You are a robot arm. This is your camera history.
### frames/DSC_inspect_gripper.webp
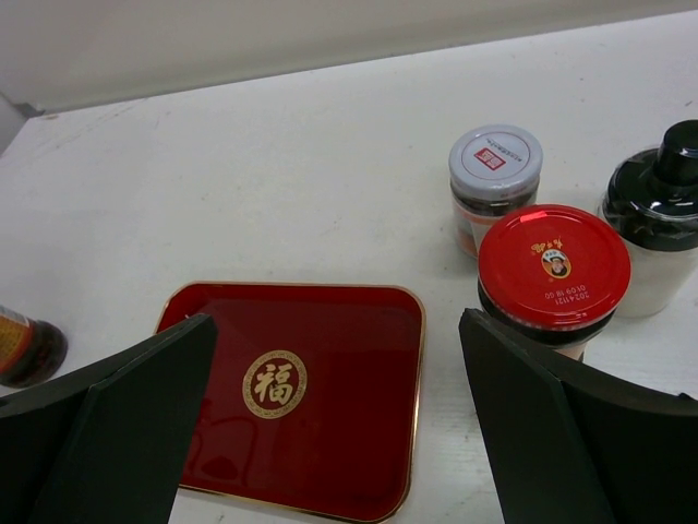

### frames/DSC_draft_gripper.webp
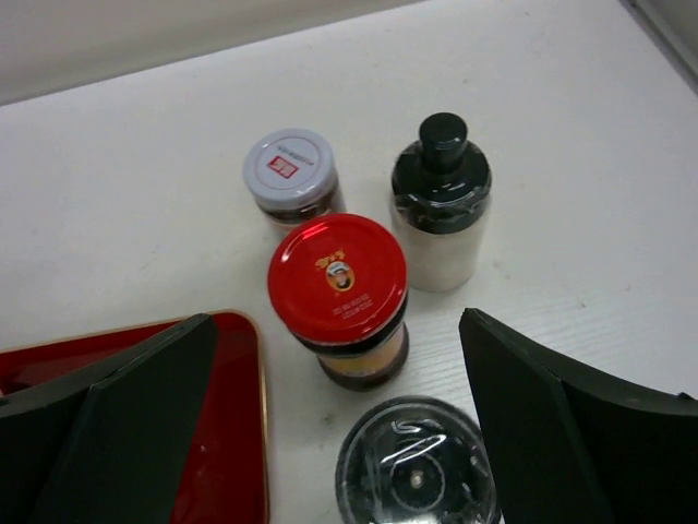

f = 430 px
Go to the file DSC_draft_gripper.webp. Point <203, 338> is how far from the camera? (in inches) Approximately 5.4 in.
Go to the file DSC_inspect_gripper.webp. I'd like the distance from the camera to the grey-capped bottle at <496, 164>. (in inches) Approximately 11.2 in.
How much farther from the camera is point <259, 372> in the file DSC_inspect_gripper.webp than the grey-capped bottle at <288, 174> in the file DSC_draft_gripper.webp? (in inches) 2.9 in.
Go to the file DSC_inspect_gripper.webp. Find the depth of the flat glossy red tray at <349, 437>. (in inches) Approximately 12.1 in.
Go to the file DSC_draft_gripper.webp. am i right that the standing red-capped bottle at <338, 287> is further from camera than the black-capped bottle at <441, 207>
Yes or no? No.
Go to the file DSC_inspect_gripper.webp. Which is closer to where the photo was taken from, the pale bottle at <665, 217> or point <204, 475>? The pale bottle at <665, 217>.
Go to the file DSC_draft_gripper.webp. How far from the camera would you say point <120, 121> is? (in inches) Approximately 18.3 in.
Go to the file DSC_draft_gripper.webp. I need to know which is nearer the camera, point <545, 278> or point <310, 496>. Point <310, 496>.
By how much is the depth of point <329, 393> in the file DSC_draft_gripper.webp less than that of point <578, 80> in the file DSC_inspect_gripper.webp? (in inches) 5.1 in.
